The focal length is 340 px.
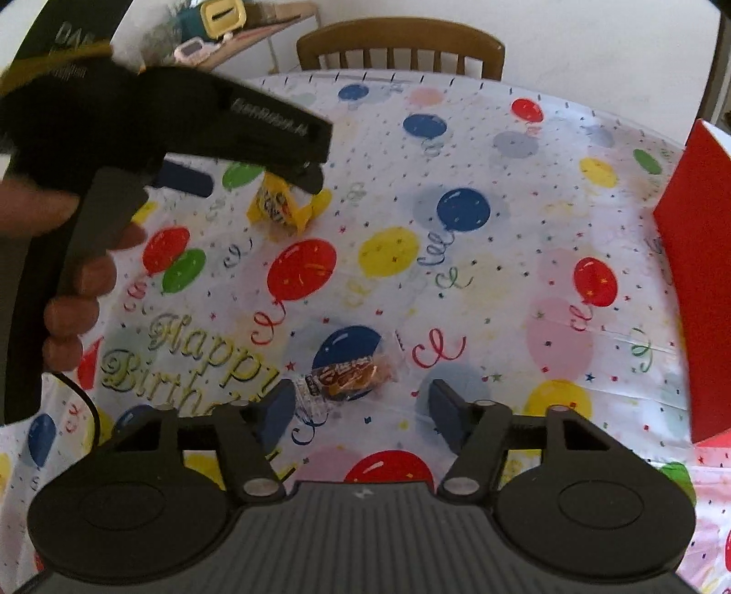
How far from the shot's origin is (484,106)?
0.317m

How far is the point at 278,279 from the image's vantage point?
0.710 feet

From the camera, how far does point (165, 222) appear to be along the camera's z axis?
26.7cm

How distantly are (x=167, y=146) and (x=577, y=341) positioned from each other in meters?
0.220

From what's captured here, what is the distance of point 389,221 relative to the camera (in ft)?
0.762

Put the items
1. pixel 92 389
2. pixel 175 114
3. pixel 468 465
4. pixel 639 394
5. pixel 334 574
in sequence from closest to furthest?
pixel 334 574 → pixel 468 465 → pixel 175 114 → pixel 639 394 → pixel 92 389

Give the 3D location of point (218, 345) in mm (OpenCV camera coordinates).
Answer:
(-88, 25, 195)

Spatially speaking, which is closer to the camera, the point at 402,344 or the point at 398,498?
the point at 398,498

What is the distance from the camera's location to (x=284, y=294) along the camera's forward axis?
0.209 m

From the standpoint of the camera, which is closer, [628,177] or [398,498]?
[398,498]

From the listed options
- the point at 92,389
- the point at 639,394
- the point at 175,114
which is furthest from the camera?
the point at 92,389

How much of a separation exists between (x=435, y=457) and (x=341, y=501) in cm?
10.9

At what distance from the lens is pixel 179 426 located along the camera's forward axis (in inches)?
2.94

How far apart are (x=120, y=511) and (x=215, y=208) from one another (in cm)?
26.9

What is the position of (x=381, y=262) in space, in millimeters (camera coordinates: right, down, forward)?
(12, -27, 213)

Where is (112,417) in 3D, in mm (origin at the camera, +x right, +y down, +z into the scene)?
(-165, 75, 173)

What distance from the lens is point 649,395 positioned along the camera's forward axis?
0.141 meters

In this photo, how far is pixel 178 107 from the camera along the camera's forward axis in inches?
3.39

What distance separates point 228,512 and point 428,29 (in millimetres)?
771

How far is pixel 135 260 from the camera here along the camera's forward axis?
0.803ft

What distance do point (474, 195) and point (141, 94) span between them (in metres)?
0.225

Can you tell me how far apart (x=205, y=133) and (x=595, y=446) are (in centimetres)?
15.0

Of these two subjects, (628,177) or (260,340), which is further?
(628,177)
